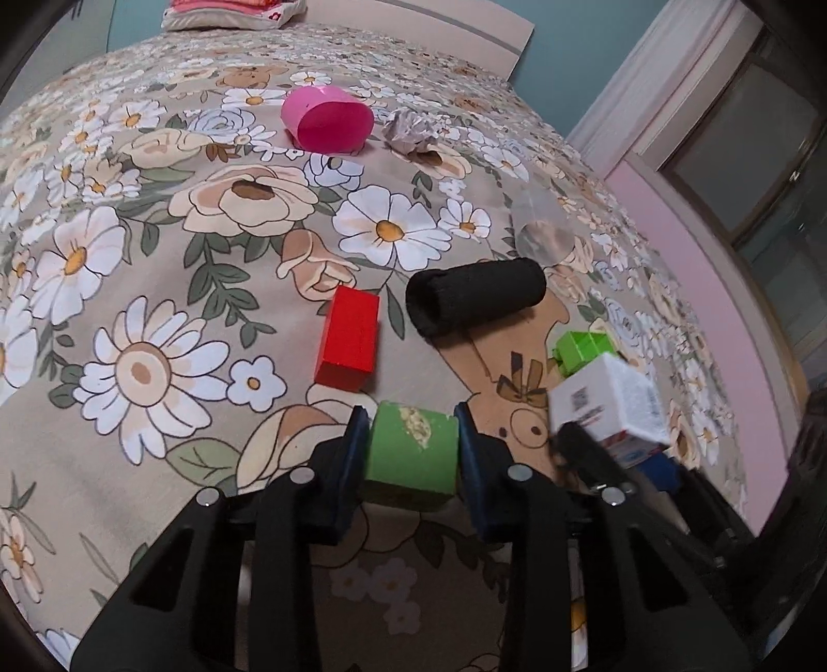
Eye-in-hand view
Which way would a fan aimed from the pink cup located at (327, 120) at the black roll located at (476, 295) push the air, left or right as seen by the camera?
(A) left
(B) right
Answer: (B)
Suppose a depth sensor read the pink cup located at (327, 120) as exactly as far away as the green block located at (411, 453), and the reading for the green block located at (411, 453) was accurate. Was the reading for the pink cup located at (327, 120) too high or too low?
(A) too low
(B) too high
Answer: (A)
If your gaze crosses the photo side to side and lands on the black roll located at (476, 295) earlier than the pink cup located at (327, 120), which edge is it heading toward, left or right?
(A) right
(B) left
Answer: (B)
If a gradient fades the image to black at its bottom edge, which of the pink cup located at (327, 120) or the green block located at (411, 453) would be dimmed more?
(A) the pink cup
(B) the green block
Answer: (B)
